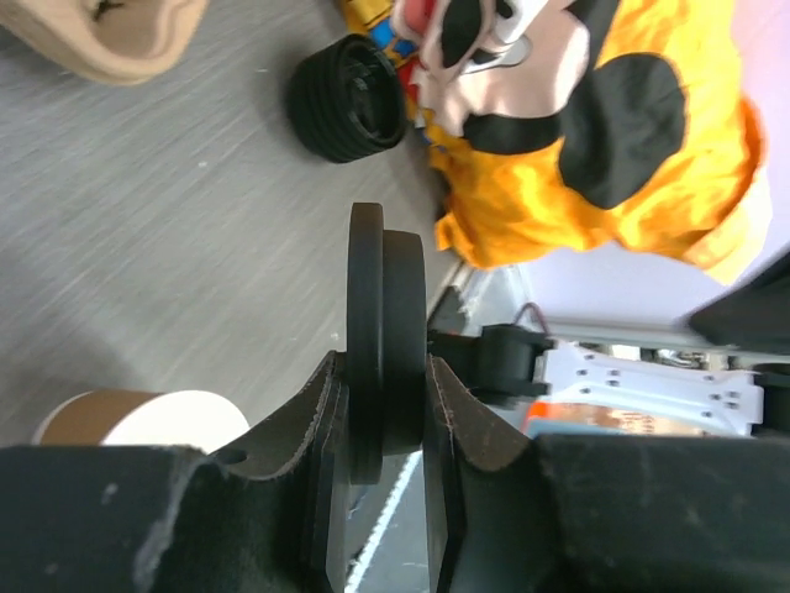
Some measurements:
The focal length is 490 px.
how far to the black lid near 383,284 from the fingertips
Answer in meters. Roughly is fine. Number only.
0.03
